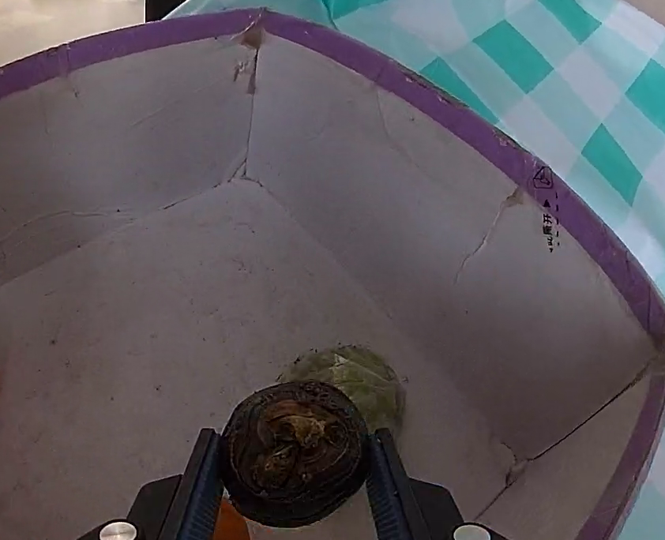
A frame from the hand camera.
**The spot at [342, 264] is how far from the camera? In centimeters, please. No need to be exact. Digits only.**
27

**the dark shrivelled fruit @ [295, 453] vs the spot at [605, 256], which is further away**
spot at [605, 256]

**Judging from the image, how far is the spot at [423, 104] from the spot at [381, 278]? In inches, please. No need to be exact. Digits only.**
4

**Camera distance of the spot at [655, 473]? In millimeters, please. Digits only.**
227

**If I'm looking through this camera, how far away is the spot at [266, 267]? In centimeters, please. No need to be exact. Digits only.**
26

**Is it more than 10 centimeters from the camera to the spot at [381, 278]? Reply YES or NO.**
YES.

